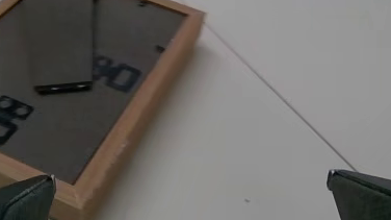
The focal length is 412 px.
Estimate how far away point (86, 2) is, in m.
0.257
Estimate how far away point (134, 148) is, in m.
0.220
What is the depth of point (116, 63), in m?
0.233
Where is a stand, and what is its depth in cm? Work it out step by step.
Location: (63, 24)
Edges: (21, 26), (92, 27)
Size in the image = √((92 − 21)² + (27 − 26)²) = 71 px
Actual size ≈ 4.1 cm
Depth = focal length × actual size / size in the image = 412 × 4.1 / 71 = 23.8 cm
